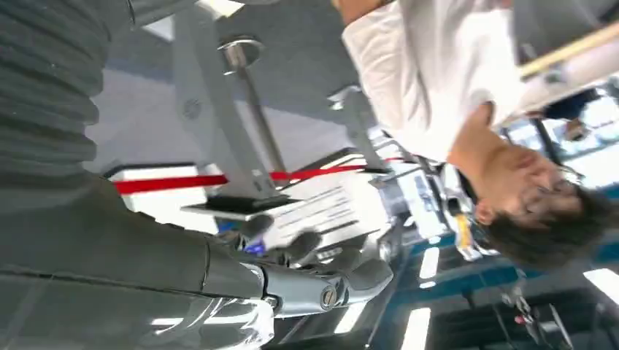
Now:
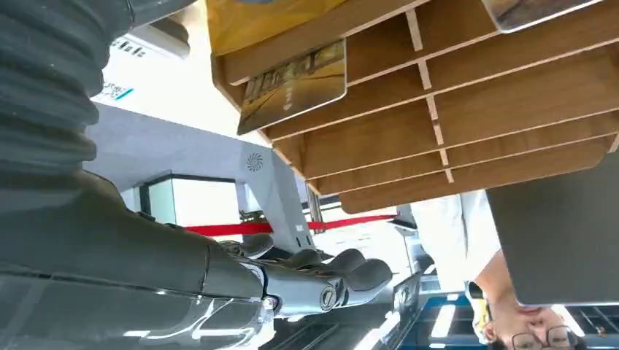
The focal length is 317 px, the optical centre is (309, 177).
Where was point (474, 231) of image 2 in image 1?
[440, 95]
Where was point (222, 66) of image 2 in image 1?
out of view
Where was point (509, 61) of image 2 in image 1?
out of view
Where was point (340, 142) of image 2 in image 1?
out of view
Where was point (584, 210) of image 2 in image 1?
out of view
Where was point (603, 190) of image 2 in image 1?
out of view
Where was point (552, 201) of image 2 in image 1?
out of view
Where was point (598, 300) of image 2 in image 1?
out of view
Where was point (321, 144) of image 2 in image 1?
out of view
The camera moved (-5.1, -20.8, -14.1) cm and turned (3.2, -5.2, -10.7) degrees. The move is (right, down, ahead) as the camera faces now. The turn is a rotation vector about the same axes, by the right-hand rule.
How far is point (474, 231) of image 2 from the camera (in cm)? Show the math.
Match in image 1: (440, 95)
Lens distortion: small
With the camera's turn undone = (440, 95) rotated by (-3.2, 5.2, 10.7) degrees = (485, 140)
Parallax in y = 140 - 231 = -91 px
Pixels from centre = 140 - 177 = -37 px
Depth = (focal length * move down - pixels from centre * move ahead) / parallax = (317 * (-20.8) - (-37) * (-14.1)) / (-91) = (-6593.6 - 521.7) / (-91) = -7115.3 / (-91) = 78.2 cm
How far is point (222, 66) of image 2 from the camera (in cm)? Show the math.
Match in image 1: out of view, so can't triangulate
Depth: about 17.1 cm
